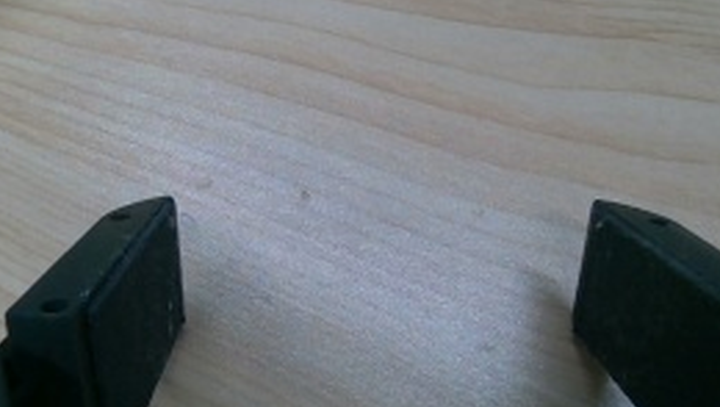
Query: What's the camera's distance to the surface at (599, 117)? In cm, please.
Result: 12.7 centimeters.
Query: I'd like to know the distance between the surface at (668, 123) and the surface at (175, 314). In cm, please.
Result: 10.4 centimeters.
Query: Which has the larger depth value, the surface at (577, 203) or the surface at (214, 405)?
Result: The surface at (577, 203).
Query: Estimate the real-world distance between the surface at (599, 117) and the surface at (23, 40). In cm, please.
Result: 12.7 centimeters.
